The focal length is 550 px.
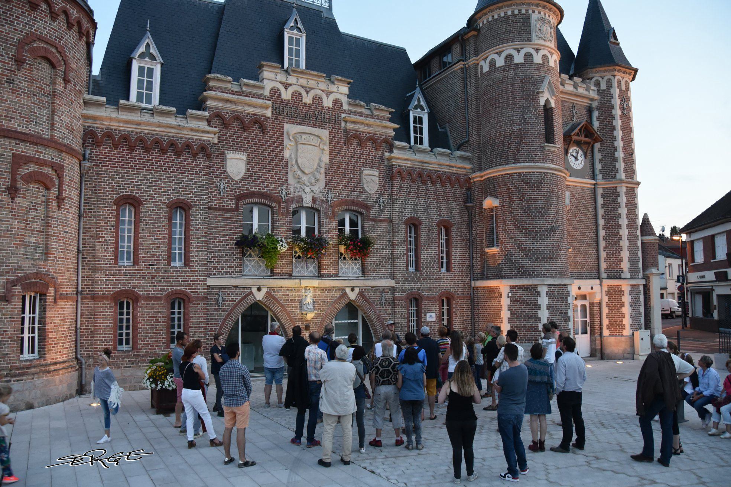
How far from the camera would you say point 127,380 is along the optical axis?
14625 mm

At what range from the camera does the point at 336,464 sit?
8422 millimetres

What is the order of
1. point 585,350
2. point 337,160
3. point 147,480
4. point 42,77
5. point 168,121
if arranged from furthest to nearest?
1. point 585,350
2. point 337,160
3. point 168,121
4. point 42,77
5. point 147,480

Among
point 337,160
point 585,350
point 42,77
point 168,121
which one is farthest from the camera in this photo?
point 585,350

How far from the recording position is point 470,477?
7.73 m

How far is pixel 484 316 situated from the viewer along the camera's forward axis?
68.0ft

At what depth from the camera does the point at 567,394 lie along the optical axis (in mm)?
9055

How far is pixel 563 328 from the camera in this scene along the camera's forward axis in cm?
1961

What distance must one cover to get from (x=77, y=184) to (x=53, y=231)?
66.8 inches

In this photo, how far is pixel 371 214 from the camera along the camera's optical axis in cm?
1930

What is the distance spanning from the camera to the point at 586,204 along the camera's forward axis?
23.0 metres

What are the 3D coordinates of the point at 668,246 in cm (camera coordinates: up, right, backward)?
(-36, 3870, -7050)

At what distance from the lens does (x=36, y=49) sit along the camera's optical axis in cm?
1314

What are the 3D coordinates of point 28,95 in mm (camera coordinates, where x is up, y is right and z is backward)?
(3474, -7931, -13000)

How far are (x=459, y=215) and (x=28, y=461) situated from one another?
16.2 meters

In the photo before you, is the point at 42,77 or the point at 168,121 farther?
the point at 168,121

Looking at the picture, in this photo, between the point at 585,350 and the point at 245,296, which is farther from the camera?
the point at 585,350

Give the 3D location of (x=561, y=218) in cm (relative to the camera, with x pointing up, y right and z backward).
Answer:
(90, 716, -2020)

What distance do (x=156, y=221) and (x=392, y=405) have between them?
9.46 metres

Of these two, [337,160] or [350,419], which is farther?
[337,160]

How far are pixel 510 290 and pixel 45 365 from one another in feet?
47.4

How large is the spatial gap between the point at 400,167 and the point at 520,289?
20.1ft

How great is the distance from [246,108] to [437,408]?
10623 mm
